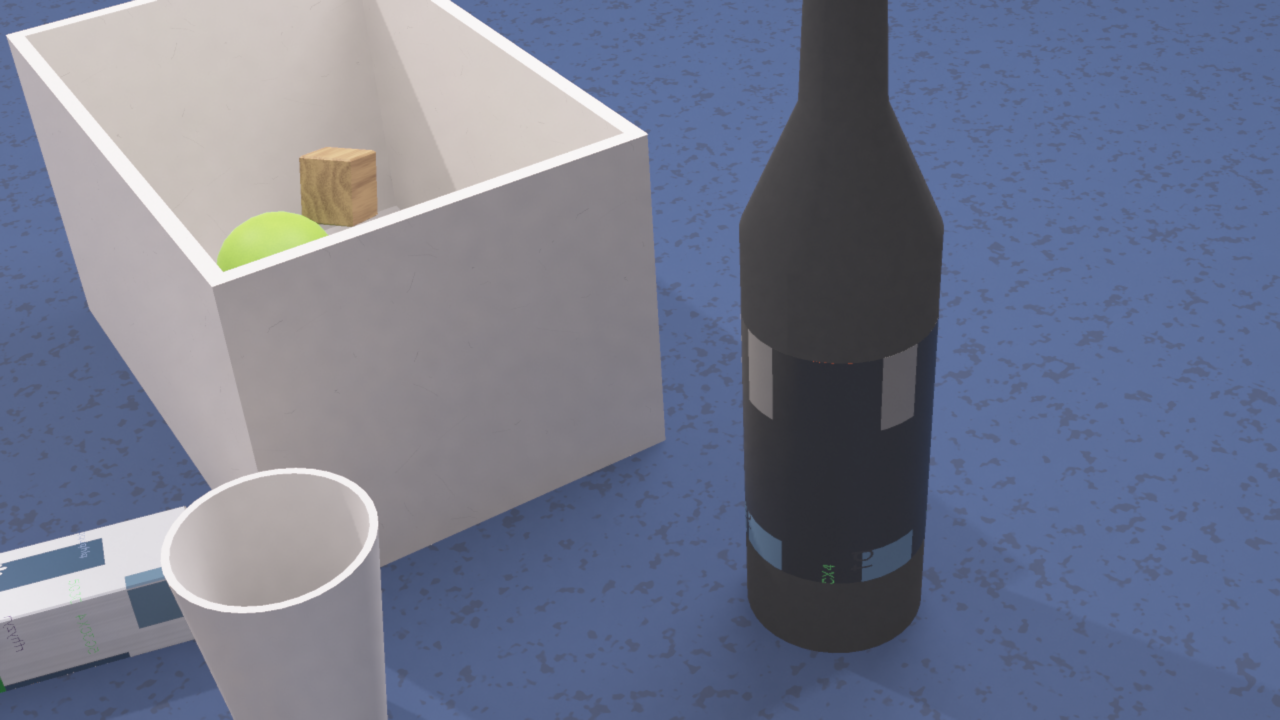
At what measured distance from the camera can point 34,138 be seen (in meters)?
1.115

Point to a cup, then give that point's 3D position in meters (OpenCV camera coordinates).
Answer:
(278, 562), at (-0.145, 0.081, 0.647)

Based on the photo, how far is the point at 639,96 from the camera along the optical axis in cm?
111.6

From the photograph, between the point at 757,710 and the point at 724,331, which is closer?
the point at 757,710

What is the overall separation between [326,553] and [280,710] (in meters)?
0.068

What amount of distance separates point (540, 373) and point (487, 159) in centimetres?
16.4

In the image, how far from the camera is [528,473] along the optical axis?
0.763 meters

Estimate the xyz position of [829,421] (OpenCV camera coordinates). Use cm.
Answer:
(7.1, 2.3, 60.9)

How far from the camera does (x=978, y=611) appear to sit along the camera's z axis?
2.281ft

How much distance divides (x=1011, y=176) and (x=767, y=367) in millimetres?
443

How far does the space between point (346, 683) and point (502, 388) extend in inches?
6.67

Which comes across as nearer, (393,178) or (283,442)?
(283,442)

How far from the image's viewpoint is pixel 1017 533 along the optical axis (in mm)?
734

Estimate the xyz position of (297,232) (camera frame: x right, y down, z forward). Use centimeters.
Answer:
(-16.9, -6.3, 79.9)

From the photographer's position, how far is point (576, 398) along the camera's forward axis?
2.483 feet

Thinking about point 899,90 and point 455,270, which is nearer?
point 455,270

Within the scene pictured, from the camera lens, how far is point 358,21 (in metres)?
0.931

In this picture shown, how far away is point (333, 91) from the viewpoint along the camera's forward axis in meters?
0.944
